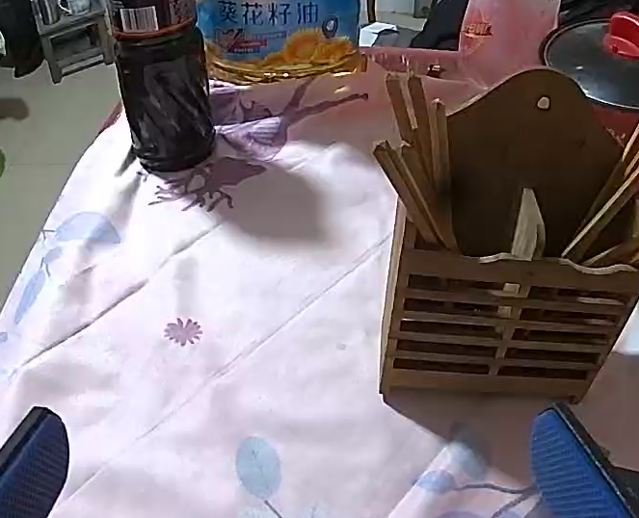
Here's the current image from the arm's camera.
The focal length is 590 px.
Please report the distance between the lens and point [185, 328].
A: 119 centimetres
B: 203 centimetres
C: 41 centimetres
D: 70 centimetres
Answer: C
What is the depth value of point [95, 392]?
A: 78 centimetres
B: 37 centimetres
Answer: B
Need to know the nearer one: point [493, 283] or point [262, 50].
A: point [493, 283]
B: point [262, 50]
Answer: A
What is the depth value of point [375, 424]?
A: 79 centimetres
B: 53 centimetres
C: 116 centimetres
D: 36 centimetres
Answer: D
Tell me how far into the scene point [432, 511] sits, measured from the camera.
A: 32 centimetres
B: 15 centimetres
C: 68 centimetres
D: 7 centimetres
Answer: A
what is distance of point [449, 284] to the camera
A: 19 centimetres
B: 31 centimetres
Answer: B
